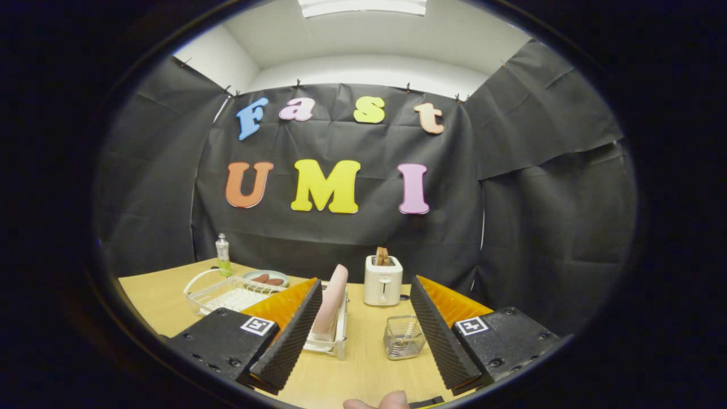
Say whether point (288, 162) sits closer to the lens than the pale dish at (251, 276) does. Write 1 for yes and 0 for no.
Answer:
0
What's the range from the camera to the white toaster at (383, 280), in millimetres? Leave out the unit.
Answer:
527
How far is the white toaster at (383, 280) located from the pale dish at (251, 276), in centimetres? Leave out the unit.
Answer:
56.5
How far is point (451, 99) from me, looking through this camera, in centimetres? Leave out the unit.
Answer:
100.3
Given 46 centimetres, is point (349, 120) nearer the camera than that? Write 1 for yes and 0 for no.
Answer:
0
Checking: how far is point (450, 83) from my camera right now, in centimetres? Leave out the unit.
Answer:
103.0
